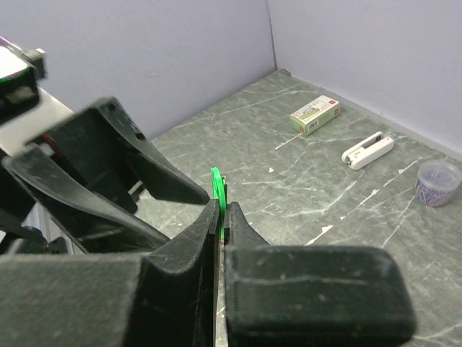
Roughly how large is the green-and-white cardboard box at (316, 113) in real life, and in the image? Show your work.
Actual size ≈ 11.9 cm
Edges: (293, 128), (336, 101)
Size in the image = √((336 - 293)² + (128 - 101)²) = 51 px
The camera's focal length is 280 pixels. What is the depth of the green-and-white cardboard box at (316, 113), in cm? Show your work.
Depth = focal length × actual size / size in the image = 280 × 11.9 / 51 = 65.3 cm
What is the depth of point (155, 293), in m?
0.03
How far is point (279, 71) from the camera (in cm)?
88.5
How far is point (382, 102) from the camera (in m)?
0.65
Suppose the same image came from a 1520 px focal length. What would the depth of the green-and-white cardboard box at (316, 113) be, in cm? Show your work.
Depth = focal length × actual size / size in the image = 1520 × 11.9 / 51 = 354.7 cm
